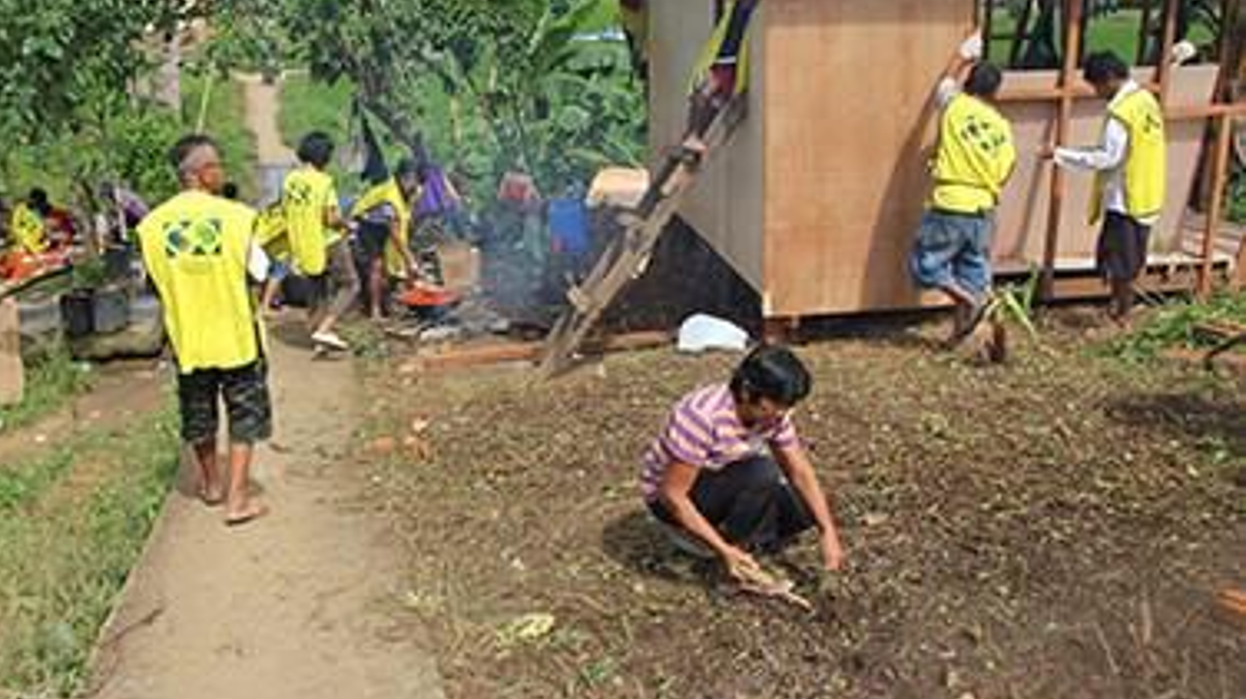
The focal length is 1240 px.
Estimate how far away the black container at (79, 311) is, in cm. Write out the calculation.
Edge pixels: (77, 288), (77, 340)
Real size ≈ 37.8 cm
Size in pixels = 340 − 288 = 52 px
Depth = focal length × real size / size in pixels = 1240 × 37.8 / 52 = 901.4 cm
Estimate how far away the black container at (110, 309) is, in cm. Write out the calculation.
Edge pixels: (112, 285), (112, 332)
Real size ≈ 34.8 cm
Size in pixels = 332 − 285 = 47 px
Depth = focal length × real size / size in pixels = 1240 × 34.8 / 47 = 918.1 cm
